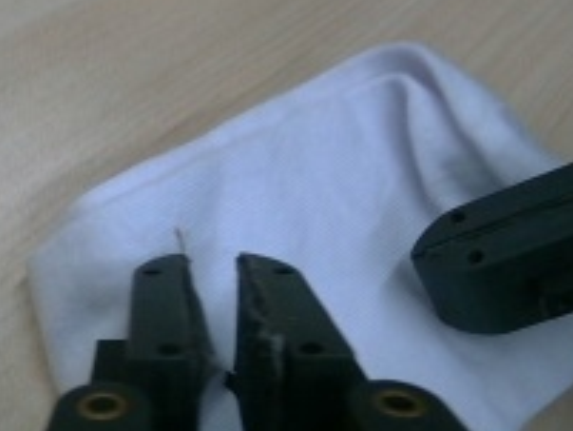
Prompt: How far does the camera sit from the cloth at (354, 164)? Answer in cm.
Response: 16.3 centimetres

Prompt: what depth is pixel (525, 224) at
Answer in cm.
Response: 12.8 centimetres

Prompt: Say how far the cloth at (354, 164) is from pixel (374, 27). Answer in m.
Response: 0.068 metres

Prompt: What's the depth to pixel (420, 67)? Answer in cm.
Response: 17.7 centimetres

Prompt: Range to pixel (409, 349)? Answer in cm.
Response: 14.4 centimetres

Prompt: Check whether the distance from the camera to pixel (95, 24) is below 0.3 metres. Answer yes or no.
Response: yes

